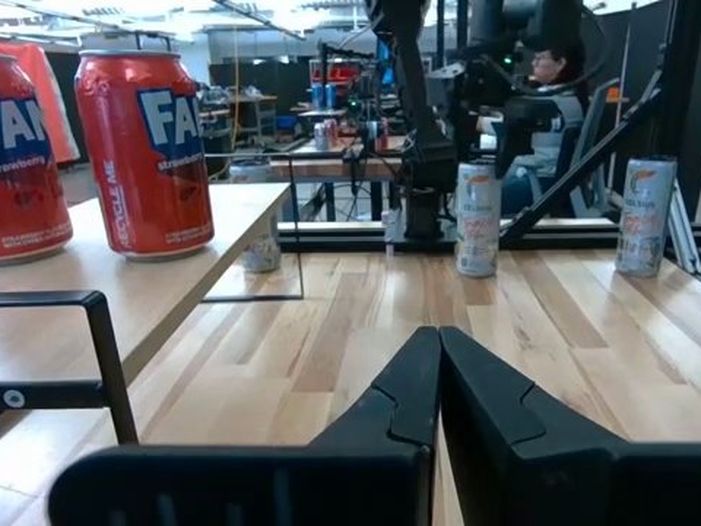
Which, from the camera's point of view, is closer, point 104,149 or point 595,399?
point 104,149

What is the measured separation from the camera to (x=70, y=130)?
574.0 cm

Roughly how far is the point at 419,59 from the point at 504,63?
19.4cm

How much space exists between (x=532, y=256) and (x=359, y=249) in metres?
0.273

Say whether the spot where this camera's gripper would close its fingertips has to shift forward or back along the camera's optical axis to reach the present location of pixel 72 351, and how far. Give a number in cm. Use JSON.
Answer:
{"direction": "forward", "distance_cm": 10.3}

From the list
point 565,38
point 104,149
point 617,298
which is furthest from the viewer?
point 617,298

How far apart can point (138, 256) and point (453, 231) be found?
540mm

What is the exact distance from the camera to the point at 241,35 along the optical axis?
4316 mm

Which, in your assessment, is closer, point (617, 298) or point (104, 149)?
point (104, 149)

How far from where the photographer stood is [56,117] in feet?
17.906

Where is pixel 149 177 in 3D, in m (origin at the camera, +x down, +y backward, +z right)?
(-0.050, -0.289, -0.116)

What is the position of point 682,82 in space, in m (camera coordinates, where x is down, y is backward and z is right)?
(-0.256, -0.624, 0.471)

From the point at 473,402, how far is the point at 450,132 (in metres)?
0.621

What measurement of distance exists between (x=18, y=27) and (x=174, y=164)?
602.2 centimetres

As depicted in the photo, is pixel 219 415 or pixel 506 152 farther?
pixel 506 152

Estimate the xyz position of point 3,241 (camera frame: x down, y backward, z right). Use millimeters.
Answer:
(-13, -312, -212)

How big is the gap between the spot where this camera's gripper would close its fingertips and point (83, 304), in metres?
0.136

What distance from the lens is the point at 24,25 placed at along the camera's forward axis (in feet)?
16.207

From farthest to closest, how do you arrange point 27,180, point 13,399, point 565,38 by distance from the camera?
point 565,38, point 27,180, point 13,399

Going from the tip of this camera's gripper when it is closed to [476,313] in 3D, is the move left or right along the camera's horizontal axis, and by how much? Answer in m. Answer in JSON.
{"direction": "right", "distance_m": 0.127}

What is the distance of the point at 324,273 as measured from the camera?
69.0cm

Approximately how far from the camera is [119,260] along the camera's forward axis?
12.66 inches

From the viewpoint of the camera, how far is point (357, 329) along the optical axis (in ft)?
1.714

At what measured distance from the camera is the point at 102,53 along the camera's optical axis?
0.273 m

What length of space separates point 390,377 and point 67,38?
6186mm

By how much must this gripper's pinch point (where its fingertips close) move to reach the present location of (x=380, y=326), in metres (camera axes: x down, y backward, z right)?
(0.051, -0.418, 0.013)

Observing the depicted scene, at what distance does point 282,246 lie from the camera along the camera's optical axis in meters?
0.797
